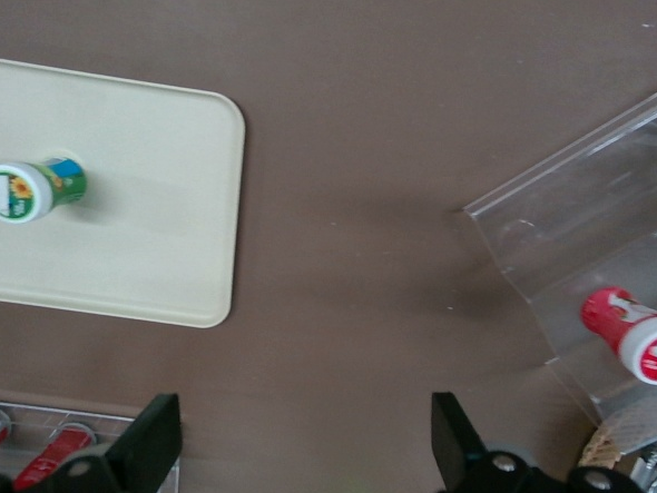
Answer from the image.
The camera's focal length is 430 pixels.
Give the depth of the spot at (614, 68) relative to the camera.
Around 0.427 metres.
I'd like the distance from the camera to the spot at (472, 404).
Around 0.559 metres.
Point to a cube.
I can't spot any cube.
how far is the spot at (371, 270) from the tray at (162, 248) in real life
Around 0.241 metres.
